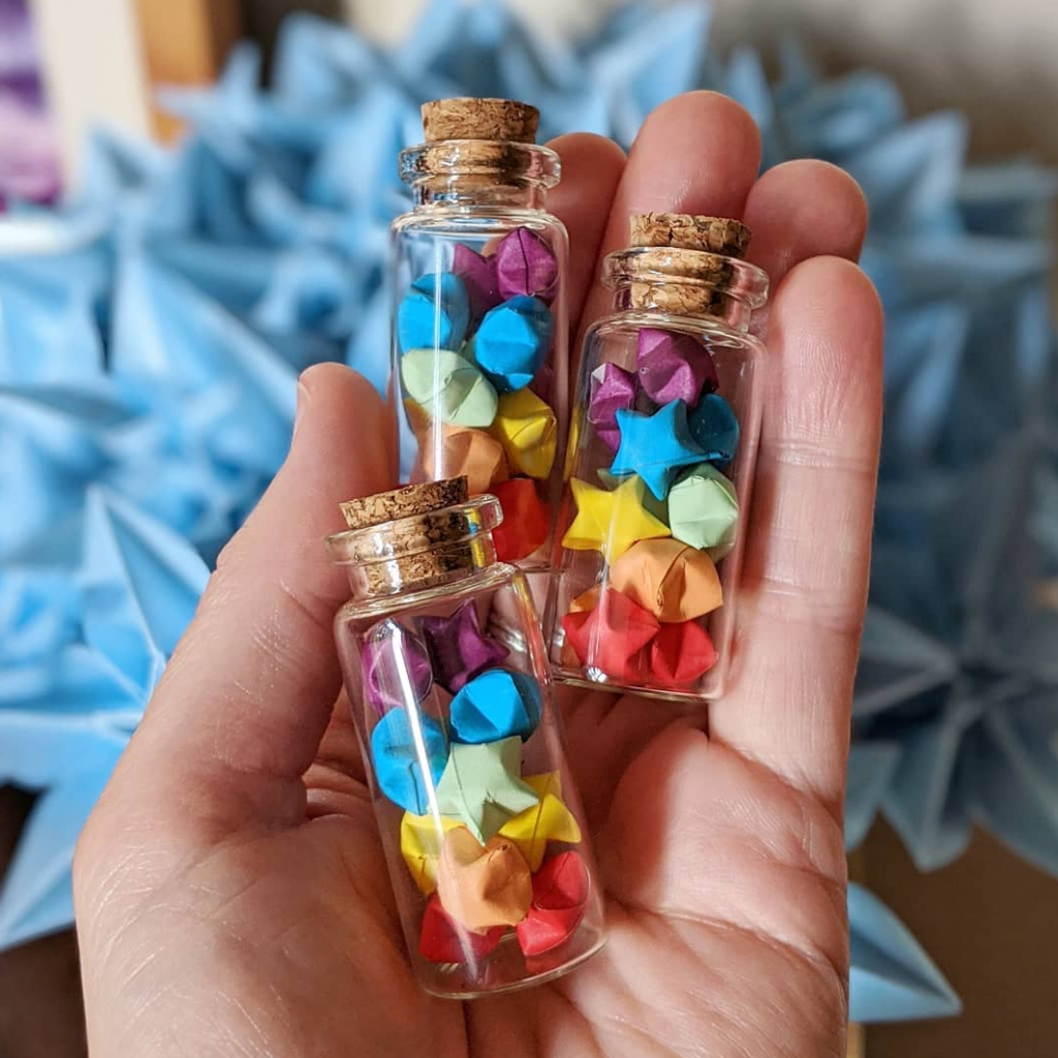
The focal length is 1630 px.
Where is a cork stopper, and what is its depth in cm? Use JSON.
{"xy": [414, 536], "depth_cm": 15.8}
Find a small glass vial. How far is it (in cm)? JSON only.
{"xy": [463, 745], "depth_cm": 16.1}
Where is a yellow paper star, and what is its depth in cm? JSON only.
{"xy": [611, 519], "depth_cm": 17.9}
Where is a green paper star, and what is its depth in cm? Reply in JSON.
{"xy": [485, 785], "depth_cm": 16.0}
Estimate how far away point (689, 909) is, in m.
0.17
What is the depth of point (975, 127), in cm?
23.0
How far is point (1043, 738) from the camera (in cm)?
21.2
